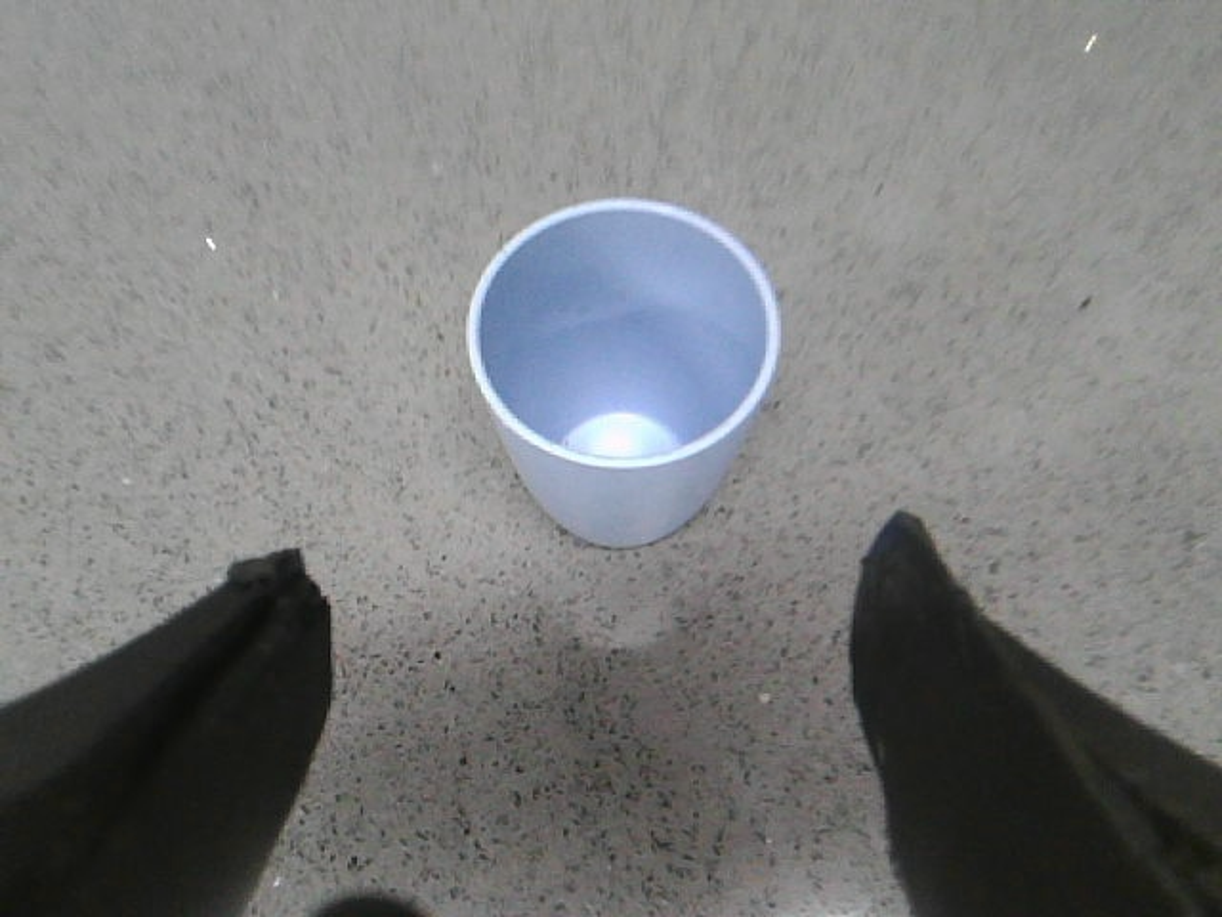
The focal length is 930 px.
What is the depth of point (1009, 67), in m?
0.414
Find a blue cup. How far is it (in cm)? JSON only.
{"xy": [625, 325], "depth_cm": 29.6}
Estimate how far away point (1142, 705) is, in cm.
29.3
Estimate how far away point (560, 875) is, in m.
0.275
